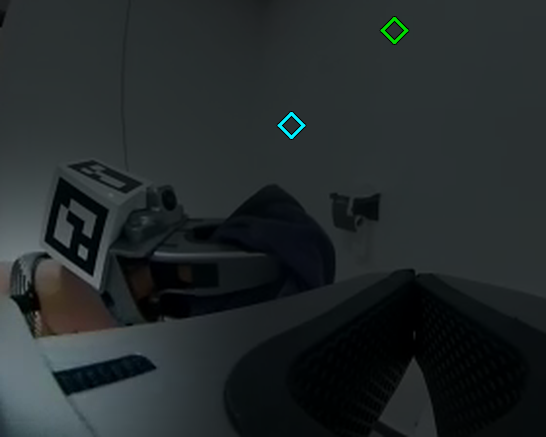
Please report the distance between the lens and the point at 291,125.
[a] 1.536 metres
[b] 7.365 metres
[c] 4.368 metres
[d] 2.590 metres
[a]
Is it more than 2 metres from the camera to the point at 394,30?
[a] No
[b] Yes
[a]
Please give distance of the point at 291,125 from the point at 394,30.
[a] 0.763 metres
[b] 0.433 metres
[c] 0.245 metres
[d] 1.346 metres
[a]
